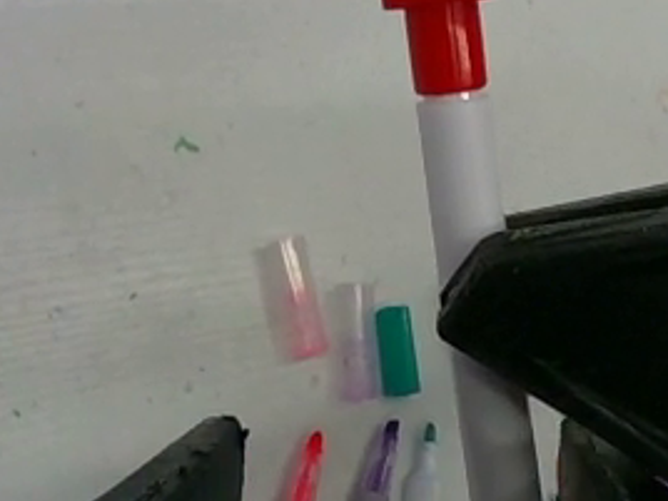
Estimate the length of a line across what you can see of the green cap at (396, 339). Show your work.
Actual size ≈ 3.0 cm
Edge pixels: (393, 308), (402, 394)
Apparent size = sqrt((402 - 393)^2 + (394 - 308)^2) = 86 px
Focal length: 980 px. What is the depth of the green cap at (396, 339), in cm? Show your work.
Depth = focal length * actual size / apparent size = 980 * 3.0 / 86 = 34.2 cm
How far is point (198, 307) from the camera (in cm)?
30.2
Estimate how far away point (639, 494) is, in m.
0.112
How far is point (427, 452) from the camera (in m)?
0.334
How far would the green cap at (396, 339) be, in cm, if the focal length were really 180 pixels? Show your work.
Depth = focal length * actual size / apparent size = 180 * 3.0 / 86 = 6.3 cm
